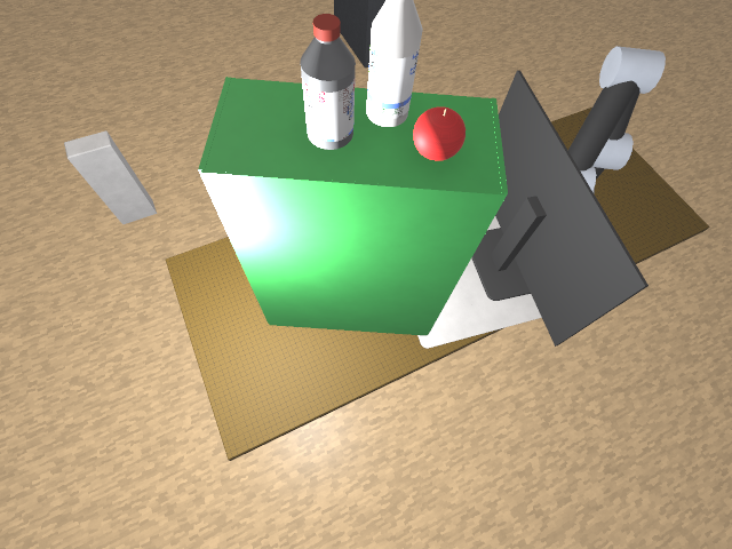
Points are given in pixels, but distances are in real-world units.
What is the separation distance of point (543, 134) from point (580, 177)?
0.480 feet

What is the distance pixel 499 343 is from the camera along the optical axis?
1766 mm

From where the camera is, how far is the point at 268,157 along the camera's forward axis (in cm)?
58.5

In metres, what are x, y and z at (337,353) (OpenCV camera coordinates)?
(-0.071, 0.203, 1.077)

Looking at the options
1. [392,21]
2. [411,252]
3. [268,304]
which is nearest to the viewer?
[392,21]

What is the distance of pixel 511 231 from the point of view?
1.075 m

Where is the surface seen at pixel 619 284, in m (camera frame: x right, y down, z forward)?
(0.470, 0.018, 0.783)

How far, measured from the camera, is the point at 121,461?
1499 mm

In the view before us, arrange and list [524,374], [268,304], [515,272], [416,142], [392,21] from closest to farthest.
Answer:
[392,21] < [416,142] < [268,304] < [515,272] < [524,374]

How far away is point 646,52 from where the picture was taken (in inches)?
40.93

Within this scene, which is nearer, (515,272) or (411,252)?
(411,252)

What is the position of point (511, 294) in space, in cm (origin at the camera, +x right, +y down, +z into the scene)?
(40.2, 5.5, 116.5)

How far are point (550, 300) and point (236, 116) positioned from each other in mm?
801

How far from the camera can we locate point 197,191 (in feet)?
6.686

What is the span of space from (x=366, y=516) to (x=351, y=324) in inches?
32.11

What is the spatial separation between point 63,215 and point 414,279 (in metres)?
1.882

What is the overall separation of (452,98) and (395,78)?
14.5 cm

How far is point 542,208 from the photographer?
38.03 inches

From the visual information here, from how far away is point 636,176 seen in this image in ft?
4.580

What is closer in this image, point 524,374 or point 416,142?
point 416,142

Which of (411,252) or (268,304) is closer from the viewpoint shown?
(411,252)

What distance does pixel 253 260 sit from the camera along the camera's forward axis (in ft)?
2.571

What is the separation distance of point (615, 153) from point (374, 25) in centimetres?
90.5
